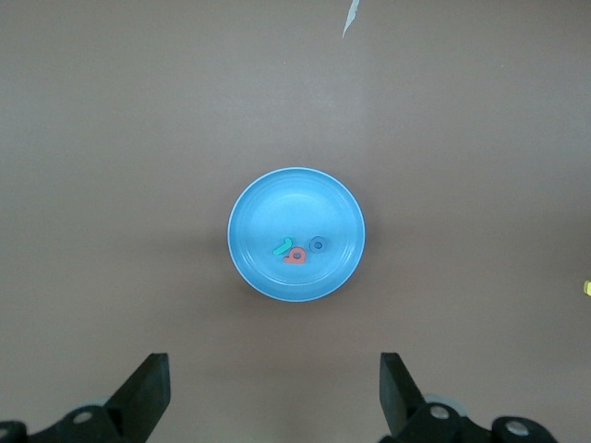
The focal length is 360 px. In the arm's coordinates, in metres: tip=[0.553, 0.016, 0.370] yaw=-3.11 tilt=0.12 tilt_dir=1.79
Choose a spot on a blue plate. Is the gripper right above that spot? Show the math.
Blue plate: pixel (296, 228)
Where the gripper would land: (285, 217)
Offset right in the picture: about 0.016 m
Offset up in the picture: about -0.018 m
Picture right, in the arm's axes = (cos(yaw), sin(yaw)) = (cos(-3.11), sin(-3.11)) = (-1.000, -0.032)
Picture up, in the arm's axes = (-sin(yaw), cos(yaw)) = (0.032, -1.000)
Move = offset right * picture right + offset up * picture up = 0.016 * (-1.000, -0.032) + (-0.018) * (0.032, -1.000) = (-0.017, 0.017) m
Target = tip + move = (0.553, 0.016) + (-0.017, 0.017) = (0.536, 0.033) m
Length of the move = sqrt((-0.017)^2 + 0.017^2) = 0.024 m
Lined up (within 0.02 m)? 0.024 >= 0.02, so no
